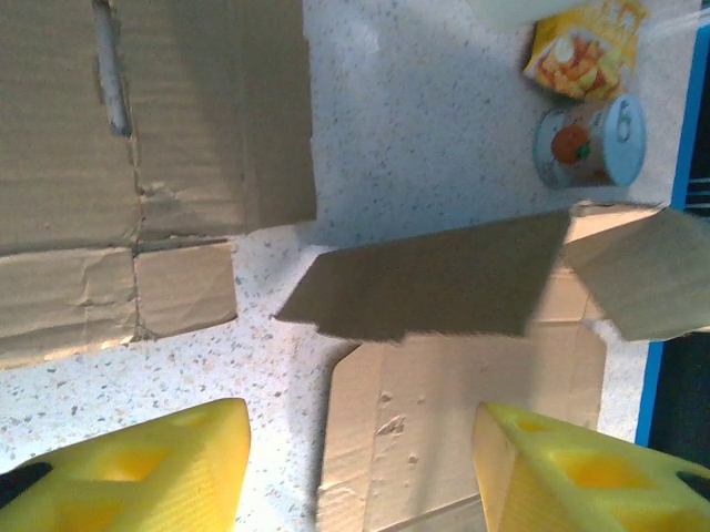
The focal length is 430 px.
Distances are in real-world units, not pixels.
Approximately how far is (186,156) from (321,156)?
0.079m

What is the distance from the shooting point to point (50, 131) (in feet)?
0.602

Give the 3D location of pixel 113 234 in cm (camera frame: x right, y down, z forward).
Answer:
(-11.3, -1.5, 20.1)

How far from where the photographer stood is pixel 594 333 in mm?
476

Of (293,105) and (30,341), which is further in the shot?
(293,105)

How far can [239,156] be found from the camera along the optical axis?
0.232 m

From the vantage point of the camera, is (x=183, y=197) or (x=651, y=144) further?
(x=651, y=144)

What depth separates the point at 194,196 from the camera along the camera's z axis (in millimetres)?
220

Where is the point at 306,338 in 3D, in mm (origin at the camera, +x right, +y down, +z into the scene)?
(-30, 45, 267)

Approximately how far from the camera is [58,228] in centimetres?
18.8

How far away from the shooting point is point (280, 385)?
0.259 meters

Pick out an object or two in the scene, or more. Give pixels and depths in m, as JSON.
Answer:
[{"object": "flat panel", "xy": [455, 399], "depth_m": 0.352}, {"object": "raised panel", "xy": [433, 277], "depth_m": 0.158}, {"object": "small can", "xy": [588, 144], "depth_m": 0.345}]

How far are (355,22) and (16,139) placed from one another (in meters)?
0.194

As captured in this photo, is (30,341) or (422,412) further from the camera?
(422,412)

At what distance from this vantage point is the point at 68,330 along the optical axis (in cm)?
19.3

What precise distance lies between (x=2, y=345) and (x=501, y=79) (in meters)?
0.369

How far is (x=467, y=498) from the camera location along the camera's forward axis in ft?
1.226

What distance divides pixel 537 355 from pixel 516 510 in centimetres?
38.2
